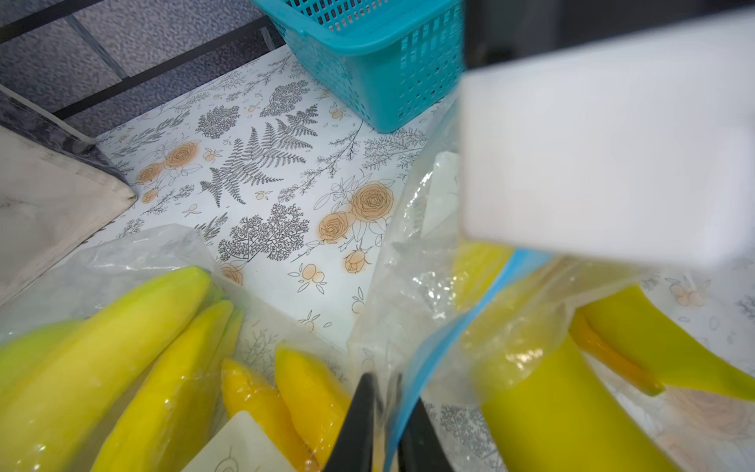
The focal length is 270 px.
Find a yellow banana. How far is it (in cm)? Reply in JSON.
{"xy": [132, 449], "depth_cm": 11.7}
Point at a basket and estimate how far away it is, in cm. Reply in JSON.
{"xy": [381, 50], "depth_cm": 19.0}
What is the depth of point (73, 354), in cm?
12.3
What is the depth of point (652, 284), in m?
0.174
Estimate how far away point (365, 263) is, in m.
0.214
